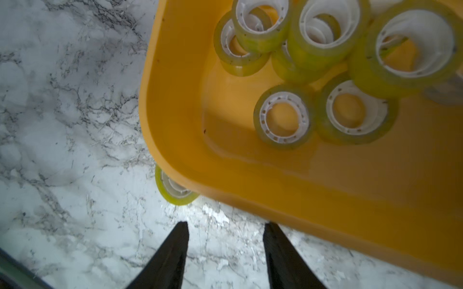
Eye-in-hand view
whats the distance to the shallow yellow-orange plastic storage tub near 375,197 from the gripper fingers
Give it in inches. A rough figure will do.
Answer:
5
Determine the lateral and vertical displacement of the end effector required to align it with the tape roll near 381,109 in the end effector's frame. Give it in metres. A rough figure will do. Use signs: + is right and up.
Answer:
[0.10, 0.06]
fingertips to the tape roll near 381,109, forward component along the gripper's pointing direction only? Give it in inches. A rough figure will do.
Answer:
2
